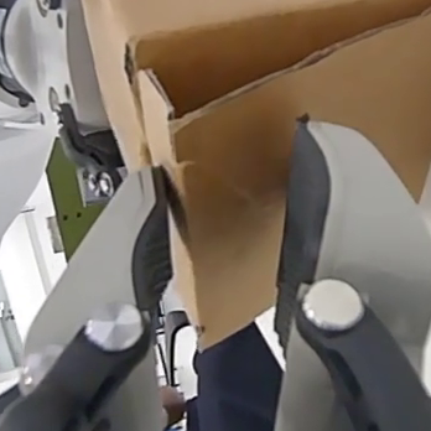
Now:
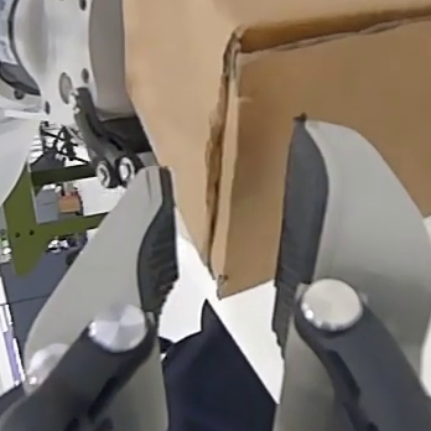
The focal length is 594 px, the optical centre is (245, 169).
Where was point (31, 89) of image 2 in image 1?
[31, 100]
